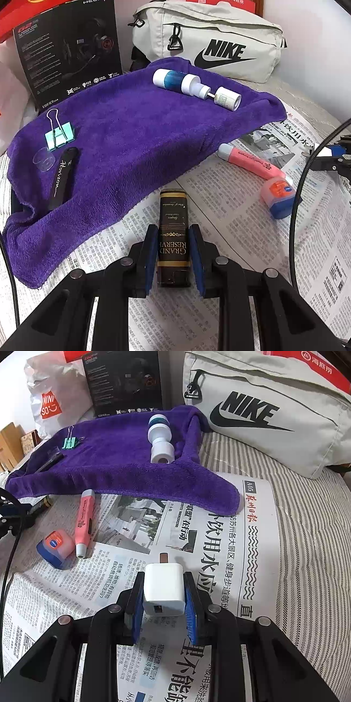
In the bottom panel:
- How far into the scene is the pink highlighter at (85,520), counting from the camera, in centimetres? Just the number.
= 14.9
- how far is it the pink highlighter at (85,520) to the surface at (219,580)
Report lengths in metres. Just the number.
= 0.136
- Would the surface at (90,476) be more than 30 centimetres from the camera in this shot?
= no
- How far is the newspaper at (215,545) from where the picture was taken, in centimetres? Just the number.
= 14.0
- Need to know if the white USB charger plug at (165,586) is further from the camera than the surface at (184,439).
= no
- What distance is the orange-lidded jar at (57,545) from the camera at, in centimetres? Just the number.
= 12.4
